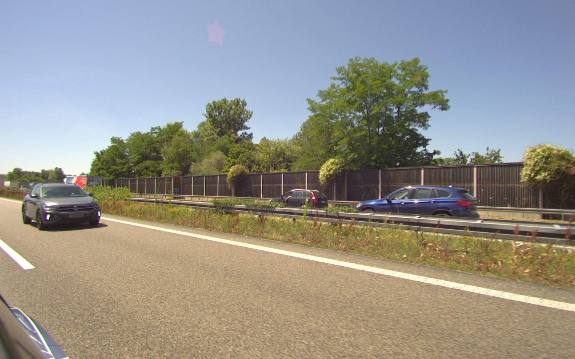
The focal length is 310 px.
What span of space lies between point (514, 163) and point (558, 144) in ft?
8.42

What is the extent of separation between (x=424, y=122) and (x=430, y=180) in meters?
9.26

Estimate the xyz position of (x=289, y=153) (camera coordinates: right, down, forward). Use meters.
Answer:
(0.29, -3.91, 47.17)

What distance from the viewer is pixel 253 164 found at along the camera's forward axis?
47908 mm

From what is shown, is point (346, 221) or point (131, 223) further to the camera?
point (131, 223)

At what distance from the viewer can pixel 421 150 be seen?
32.6 m

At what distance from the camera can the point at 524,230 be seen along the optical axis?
6013 mm

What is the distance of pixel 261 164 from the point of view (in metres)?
48.8

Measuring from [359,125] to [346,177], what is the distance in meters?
5.29

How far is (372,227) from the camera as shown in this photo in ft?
25.6

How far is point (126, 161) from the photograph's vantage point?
6908 centimetres

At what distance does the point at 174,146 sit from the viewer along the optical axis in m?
61.6

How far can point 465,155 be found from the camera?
33.0m

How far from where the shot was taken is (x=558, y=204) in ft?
28.3

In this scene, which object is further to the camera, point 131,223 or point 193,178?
point 193,178

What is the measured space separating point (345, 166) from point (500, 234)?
83.0 ft

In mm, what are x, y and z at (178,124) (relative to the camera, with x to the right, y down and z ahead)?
(-25780, -12583, 71769)

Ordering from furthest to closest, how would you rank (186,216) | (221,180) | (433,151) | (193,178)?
(193,178), (221,180), (433,151), (186,216)

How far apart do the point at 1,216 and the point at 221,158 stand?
4092 centimetres

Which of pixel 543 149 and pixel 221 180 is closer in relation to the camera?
pixel 543 149

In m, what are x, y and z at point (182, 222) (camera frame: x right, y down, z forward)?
(-4.17, 1.66, 11.99)

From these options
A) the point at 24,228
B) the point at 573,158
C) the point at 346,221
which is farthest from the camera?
the point at 573,158

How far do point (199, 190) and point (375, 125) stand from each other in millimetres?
30319
